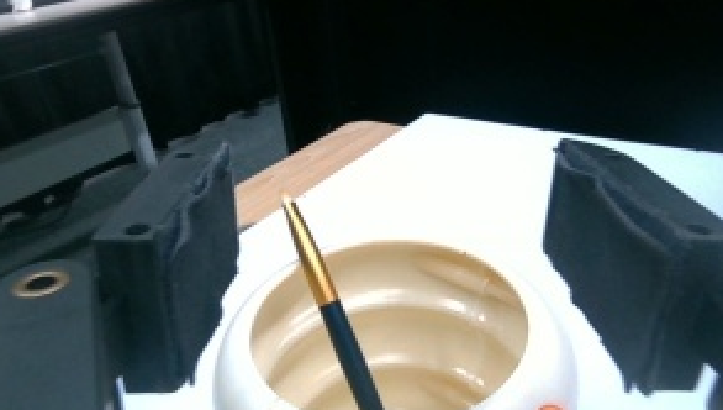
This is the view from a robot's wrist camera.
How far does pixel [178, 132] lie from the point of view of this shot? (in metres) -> 2.33 meters from the camera.
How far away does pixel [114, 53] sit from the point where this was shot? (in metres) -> Somewhere near 1.55 meters.
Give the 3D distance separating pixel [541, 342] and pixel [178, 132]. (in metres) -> Estimated: 2.38 meters.
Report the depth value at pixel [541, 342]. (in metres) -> The depth is 0.14 meters.
